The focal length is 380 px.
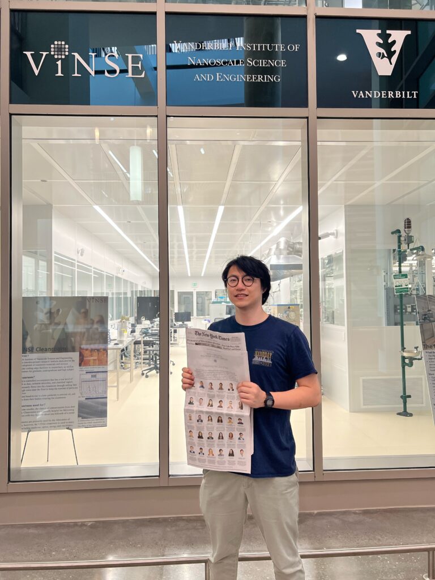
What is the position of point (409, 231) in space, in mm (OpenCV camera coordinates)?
(1721, -525, 3381)

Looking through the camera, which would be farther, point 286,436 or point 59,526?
point 59,526

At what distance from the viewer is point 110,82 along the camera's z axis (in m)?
2.64

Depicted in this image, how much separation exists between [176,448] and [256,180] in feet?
8.41

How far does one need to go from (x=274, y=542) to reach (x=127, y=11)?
3.24 m

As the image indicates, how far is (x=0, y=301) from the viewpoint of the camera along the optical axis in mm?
2559

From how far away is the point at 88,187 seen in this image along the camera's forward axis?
2.97 meters

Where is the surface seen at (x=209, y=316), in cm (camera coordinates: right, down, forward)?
(-7, 21, 308)

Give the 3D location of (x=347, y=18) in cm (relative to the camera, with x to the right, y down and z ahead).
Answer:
(94, -196, 273)

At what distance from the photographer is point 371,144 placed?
3.13 m

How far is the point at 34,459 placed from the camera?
8.70ft

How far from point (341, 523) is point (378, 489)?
0.40 metres

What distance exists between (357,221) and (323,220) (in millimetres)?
792

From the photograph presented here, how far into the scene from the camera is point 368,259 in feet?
11.6

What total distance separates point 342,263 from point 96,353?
2347mm

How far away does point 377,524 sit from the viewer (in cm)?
243

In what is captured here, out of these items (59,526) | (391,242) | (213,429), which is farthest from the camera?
(391,242)

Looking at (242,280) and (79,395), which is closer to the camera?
(242,280)

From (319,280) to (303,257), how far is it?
8.3 inches

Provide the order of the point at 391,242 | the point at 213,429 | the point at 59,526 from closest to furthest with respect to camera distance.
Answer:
the point at 213,429 < the point at 59,526 < the point at 391,242

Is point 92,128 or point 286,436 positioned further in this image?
point 92,128

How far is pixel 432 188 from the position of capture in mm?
3404

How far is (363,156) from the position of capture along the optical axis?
11.0ft
